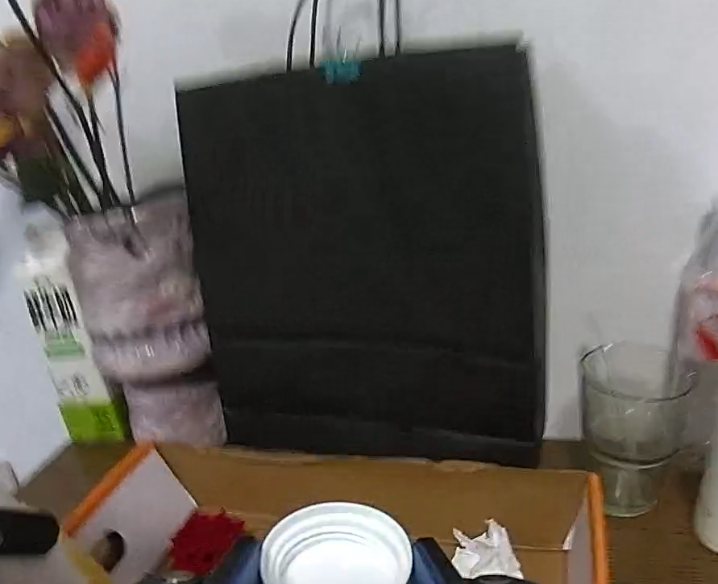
Depth of the white plastic lid at pixel [336, 567] from the viewer? Roughly is fine. Tell me briefly. Roughly 0.12 m.
Find the distance between the orange cardboard box at pixel [594, 539] and the camera. Roughly is fine. Tell me briefly. Roughly 0.28 m.
what depth is the spot at pixel [17, 289] at
Roughly is fine. Answer in a sentence. The spot at pixel [17, 289] sits about 0.69 m away.
